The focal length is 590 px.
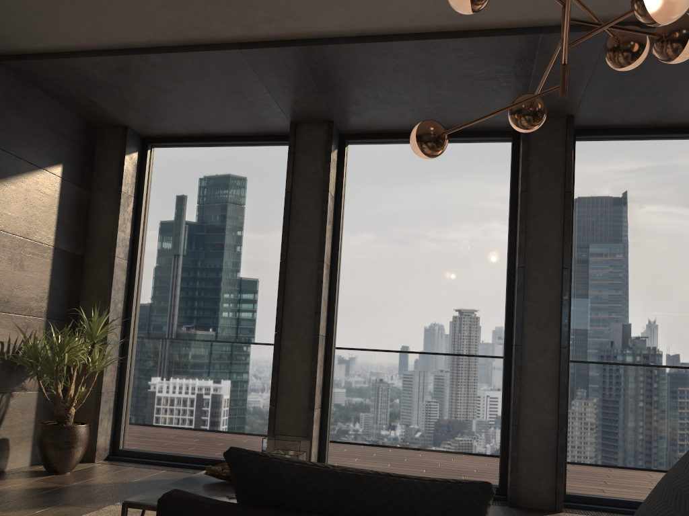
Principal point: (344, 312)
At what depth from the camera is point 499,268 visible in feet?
16.0

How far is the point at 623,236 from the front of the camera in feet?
15.5

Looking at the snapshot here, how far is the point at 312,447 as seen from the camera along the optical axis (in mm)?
4762

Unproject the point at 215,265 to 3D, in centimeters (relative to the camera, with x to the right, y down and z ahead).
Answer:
(-117, -43, 540)

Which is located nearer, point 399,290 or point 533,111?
point 533,111

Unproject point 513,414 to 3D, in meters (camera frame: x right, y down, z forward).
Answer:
(1.27, 0.77, 4.46)

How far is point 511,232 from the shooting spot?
486 cm

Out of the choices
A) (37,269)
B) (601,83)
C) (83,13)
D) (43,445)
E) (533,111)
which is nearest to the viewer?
(533,111)

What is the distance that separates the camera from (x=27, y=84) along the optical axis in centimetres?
461

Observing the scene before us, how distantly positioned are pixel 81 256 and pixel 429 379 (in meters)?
3.27

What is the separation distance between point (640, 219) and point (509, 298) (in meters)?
1.19

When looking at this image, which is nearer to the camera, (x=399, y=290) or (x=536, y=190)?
(x=536, y=190)

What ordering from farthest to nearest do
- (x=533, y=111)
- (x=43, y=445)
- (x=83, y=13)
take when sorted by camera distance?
(x=43, y=445) > (x=83, y=13) > (x=533, y=111)

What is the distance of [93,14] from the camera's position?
3.72 m

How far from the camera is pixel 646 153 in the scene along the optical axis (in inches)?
187

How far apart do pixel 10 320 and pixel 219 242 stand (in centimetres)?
180

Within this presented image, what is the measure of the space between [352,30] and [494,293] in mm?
2307

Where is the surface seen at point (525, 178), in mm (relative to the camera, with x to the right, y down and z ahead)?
(1411, -1044, 4623)

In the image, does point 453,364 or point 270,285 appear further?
point 270,285

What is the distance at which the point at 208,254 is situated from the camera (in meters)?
5.42

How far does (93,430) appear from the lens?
5.14 metres

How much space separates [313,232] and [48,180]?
221 cm

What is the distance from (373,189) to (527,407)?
223 centimetres
